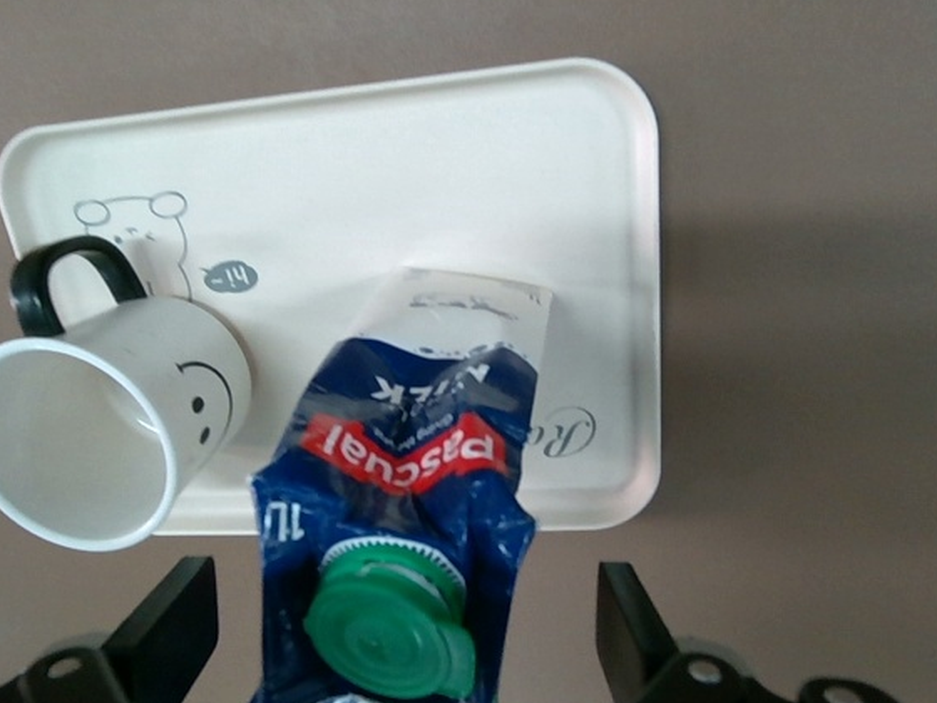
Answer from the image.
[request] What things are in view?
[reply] A white tray, a smiley mug, a milk carton and two black gripper fingers are in view.
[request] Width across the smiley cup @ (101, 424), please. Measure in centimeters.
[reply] 8.7
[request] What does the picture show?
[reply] It shows a gripper's view of a milk carton and a smiley mug at a white tray.
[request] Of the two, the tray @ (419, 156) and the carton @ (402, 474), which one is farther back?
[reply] tray
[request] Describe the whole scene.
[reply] A white tray with a cartoon animal drawing lies on a plain brownish surface. A white mug with a black handle and a smiley face is at the left, and a blue Pascual milk carton with a green cap is in the middle. Two black gripper fingers show at the bottom edge.
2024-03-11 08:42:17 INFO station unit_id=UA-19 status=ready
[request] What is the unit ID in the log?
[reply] The unit ID is UA-19.
